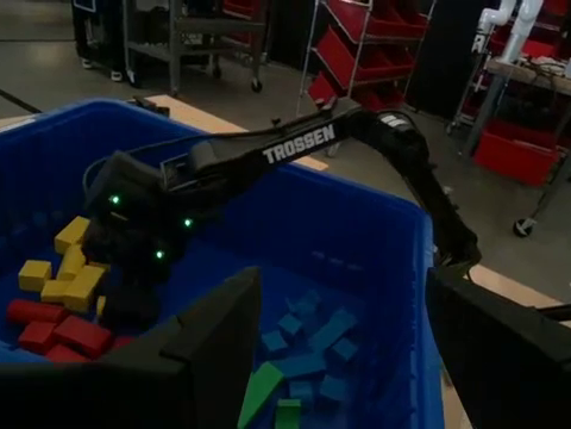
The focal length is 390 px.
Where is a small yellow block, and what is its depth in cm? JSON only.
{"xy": [33, 275], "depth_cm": 51.7}
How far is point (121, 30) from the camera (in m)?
3.297
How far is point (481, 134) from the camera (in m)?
2.509
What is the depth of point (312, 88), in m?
3.183
